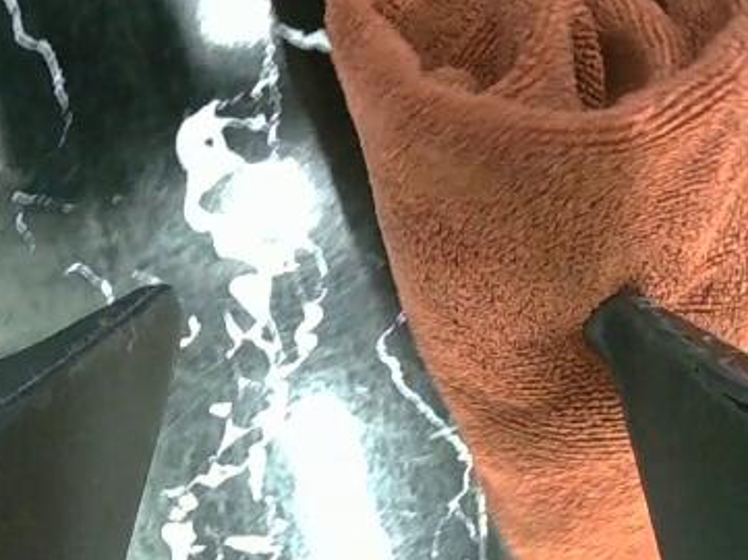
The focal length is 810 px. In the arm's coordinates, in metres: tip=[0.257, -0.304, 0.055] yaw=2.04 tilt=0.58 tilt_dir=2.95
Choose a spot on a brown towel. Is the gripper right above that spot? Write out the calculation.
Brown towel: at (603, 40)
Going straight down, the gripper lands at: (322, 213)
Error right in the picture ≈ 0.038 m
Error up in the picture ≈ 0.048 m
Picture right, in the arm's axes = (cos(yaw), sin(yaw)) = (cos(2.04), sin(2.04)) = (-0.452, 0.892)
Picture up, in the arm's axes = (-sin(yaw), cos(yaw)) = (-0.892, -0.452)
Move = error right × picture right + error up × picture up = 0.038 × (-0.452, 0.892) + 0.048 × (-0.892, -0.452) = (-0.060, 0.012) m
Goal = tip + move = (0.257, -0.304) + (-0.060, 0.012) = (0.197, -0.292) m
Distance to move = √((-0.060)² + 0.012²) = 0.061 m
Lined up (within 0.02 m)? 0.061 ≥ 0.02, so no
